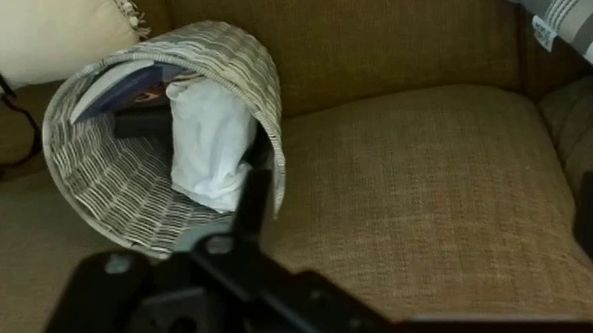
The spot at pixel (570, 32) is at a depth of 723 mm.
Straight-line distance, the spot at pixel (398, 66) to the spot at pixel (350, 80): 78 mm.
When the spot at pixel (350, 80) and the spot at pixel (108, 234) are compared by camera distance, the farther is the spot at pixel (350, 80).
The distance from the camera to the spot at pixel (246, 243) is 121 mm.
